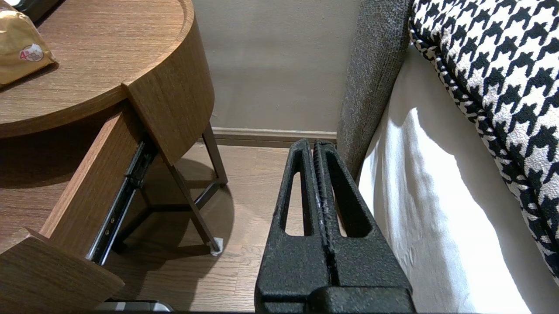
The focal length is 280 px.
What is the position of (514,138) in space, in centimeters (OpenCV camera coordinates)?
(15.7, -1.3, 18.4)

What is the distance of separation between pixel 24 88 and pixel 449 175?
0.445m

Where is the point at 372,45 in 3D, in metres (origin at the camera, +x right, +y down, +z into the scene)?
(0.116, -0.142, 0.351)

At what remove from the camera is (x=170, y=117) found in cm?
36.2

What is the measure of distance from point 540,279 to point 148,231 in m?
0.880

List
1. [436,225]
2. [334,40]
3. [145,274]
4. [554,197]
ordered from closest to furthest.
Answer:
[554,197], [436,225], [334,40], [145,274]

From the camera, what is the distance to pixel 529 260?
18.9cm

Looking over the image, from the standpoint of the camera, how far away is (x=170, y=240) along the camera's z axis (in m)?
0.815

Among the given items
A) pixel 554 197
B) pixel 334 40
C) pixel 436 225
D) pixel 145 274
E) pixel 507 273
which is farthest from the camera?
pixel 145 274

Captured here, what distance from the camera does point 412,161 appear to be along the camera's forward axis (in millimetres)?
299

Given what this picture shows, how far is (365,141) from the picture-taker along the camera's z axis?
426 millimetres

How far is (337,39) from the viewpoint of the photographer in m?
0.599

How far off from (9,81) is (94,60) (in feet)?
0.281

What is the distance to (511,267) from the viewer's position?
0.197m

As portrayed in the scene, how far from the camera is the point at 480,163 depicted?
0.230 metres

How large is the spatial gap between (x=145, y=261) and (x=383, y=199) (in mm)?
699

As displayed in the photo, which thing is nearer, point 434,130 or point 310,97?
point 434,130

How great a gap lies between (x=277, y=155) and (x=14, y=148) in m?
0.751

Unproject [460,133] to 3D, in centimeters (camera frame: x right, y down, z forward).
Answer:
(16.3, -2.2, 25.0)

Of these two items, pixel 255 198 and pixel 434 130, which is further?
pixel 255 198

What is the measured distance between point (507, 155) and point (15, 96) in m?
0.455

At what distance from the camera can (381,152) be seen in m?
0.380

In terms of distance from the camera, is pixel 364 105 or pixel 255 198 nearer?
pixel 364 105
